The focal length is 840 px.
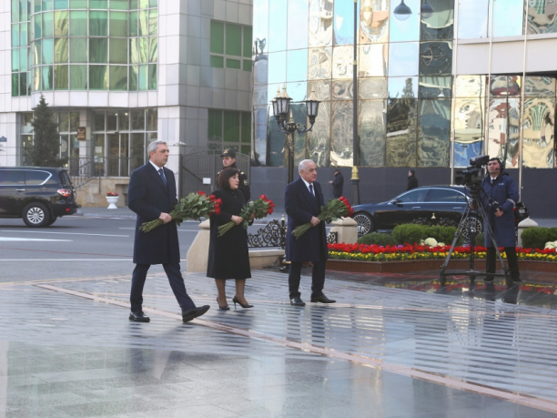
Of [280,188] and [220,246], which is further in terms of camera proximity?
[280,188]

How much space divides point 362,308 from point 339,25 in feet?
89.0

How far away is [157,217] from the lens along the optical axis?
839 cm

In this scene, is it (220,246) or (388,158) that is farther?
(388,158)

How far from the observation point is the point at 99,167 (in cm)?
4361

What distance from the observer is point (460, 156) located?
1291 inches

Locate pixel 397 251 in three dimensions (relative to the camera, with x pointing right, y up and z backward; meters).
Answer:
(1.96, -0.71, -13.97)

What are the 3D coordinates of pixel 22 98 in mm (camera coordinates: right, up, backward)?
(-14305, 6149, -46851)

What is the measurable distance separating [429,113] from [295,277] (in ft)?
80.8

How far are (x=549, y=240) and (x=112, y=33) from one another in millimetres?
31522

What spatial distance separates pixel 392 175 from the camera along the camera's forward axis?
3420 centimetres

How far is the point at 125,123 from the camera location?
145 feet

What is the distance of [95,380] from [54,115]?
134 ft

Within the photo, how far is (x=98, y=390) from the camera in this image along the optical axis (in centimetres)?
551

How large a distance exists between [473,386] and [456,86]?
92.5 feet

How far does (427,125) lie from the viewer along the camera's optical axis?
33.5 m

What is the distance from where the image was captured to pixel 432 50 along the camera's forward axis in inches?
1313

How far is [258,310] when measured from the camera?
31.0ft

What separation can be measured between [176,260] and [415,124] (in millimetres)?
26183

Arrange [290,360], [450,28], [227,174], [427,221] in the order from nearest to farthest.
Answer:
[290,360] → [227,174] → [427,221] → [450,28]

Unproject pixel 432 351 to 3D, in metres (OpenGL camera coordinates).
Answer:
(1.31, -1.21, -7.20)

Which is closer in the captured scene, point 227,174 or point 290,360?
point 290,360

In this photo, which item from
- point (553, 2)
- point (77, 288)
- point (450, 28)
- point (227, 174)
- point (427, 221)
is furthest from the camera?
point (450, 28)
